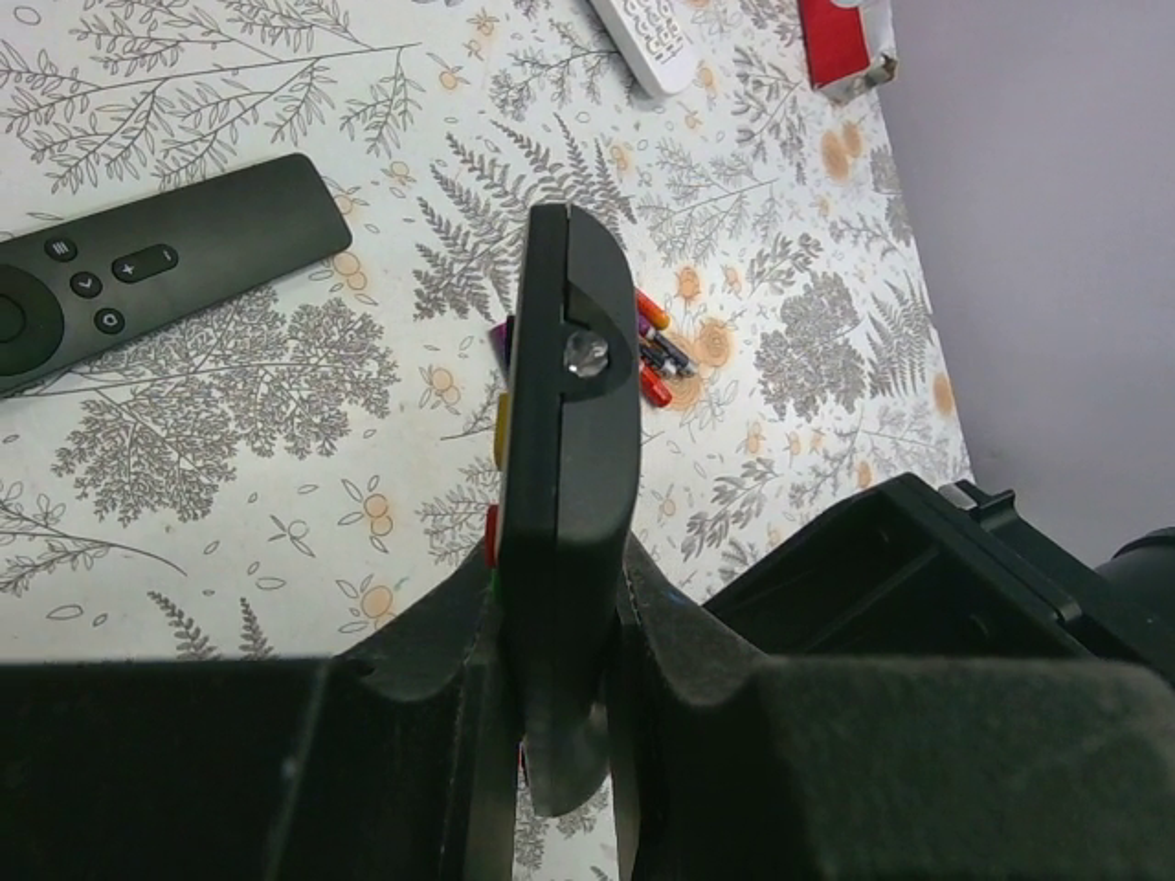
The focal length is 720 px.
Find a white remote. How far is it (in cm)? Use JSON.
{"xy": [647, 32], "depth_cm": 38.7}
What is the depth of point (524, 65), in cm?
35.4
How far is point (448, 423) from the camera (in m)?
0.305
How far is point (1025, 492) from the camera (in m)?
0.691
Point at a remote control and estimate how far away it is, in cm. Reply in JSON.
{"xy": [92, 283], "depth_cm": 21.2}
